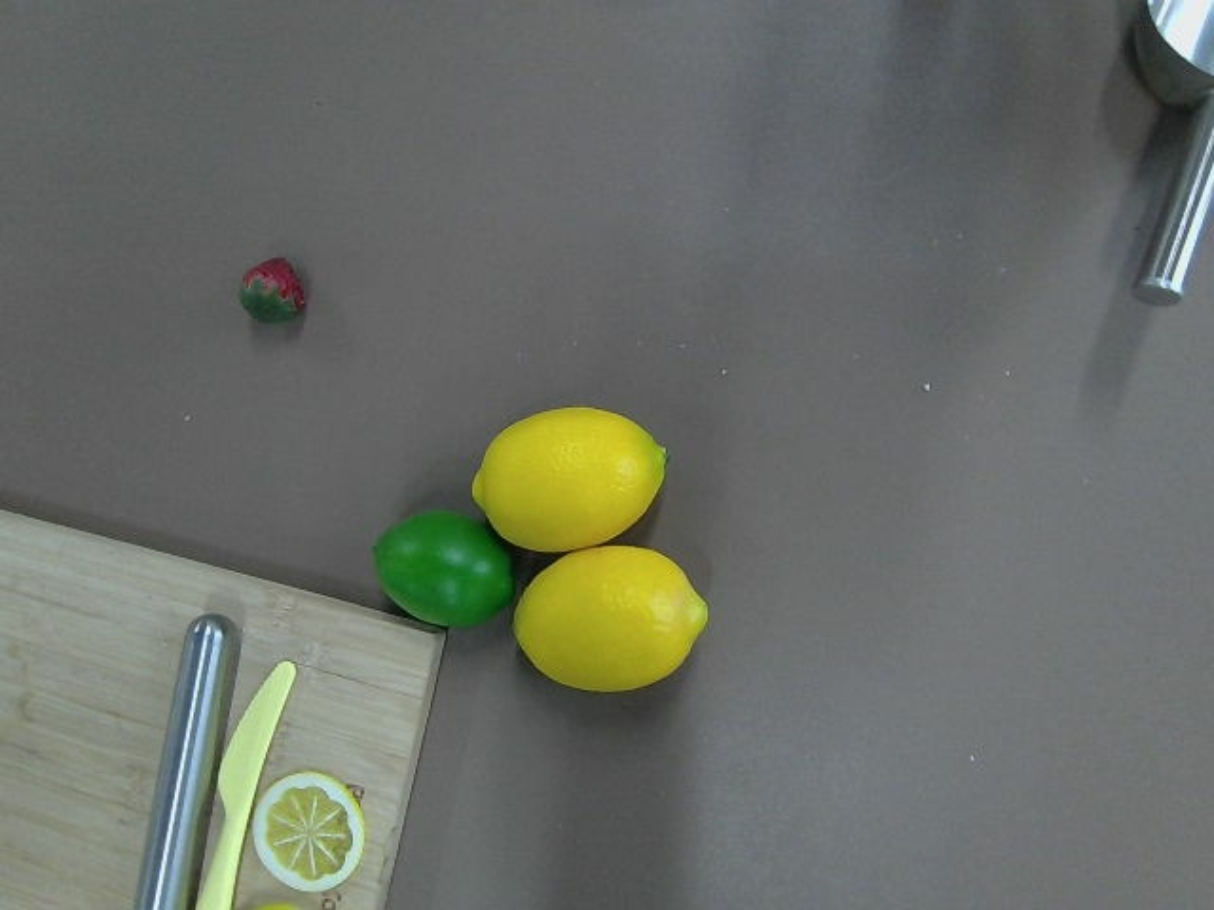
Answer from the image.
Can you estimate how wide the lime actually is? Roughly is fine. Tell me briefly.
Something like 0.06 metres.
